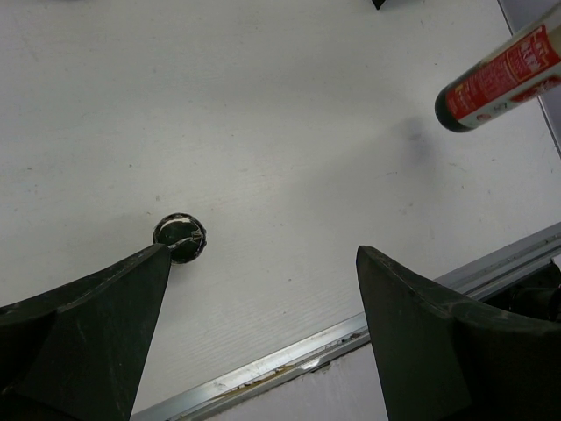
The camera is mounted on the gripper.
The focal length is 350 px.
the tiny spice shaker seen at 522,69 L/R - right
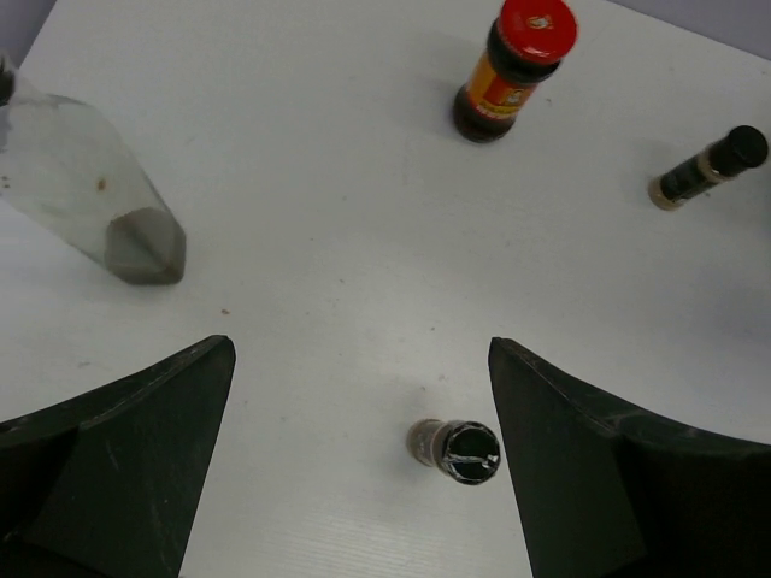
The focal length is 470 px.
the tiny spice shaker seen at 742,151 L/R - right
